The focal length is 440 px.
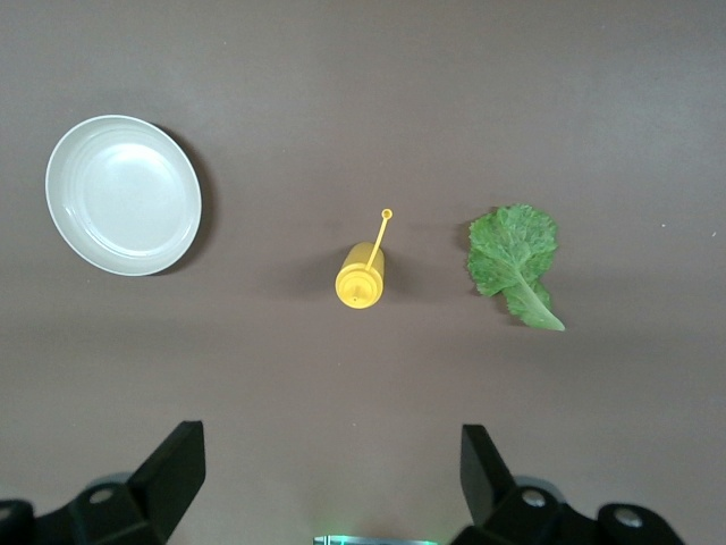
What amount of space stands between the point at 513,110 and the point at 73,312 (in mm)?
645

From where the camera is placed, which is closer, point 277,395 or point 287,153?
point 287,153

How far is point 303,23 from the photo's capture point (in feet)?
1.679

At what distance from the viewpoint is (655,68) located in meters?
0.507

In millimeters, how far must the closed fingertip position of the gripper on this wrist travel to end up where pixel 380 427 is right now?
496

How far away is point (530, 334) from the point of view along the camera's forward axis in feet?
1.934

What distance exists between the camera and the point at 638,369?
0.594 m

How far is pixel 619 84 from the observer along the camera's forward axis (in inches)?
20.19

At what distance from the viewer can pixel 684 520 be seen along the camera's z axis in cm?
64.6

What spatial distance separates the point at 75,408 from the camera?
2.117 ft

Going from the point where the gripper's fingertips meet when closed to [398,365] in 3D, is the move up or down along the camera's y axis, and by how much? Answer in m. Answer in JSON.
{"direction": "down", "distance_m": 0.065}

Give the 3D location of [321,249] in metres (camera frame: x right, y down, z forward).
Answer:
(-0.058, -0.033, 0.574)

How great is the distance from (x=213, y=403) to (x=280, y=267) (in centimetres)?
23.0

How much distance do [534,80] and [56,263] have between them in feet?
2.179

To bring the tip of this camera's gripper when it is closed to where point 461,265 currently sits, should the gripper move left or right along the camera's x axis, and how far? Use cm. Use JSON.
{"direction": "right", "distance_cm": 13.4}

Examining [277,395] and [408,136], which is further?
[277,395]

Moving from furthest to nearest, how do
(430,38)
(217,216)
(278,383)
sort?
1. (278,383)
2. (217,216)
3. (430,38)

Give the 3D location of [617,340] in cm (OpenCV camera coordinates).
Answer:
(33.8, 8.8, 58.6)

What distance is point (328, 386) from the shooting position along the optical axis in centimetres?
62.0

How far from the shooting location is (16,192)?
0.573 m

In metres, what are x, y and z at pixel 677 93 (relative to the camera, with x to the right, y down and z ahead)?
(0.368, -0.213, 0.512)

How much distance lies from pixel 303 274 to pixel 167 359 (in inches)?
9.30

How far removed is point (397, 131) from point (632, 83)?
0.921ft

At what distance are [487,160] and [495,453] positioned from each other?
0.470 meters

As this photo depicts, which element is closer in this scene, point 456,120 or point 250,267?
point 456,120

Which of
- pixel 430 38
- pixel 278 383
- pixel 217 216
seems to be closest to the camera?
pixel 430 38

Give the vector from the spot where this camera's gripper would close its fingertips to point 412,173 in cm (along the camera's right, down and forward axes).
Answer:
(6.8, -18.6, 38.3)
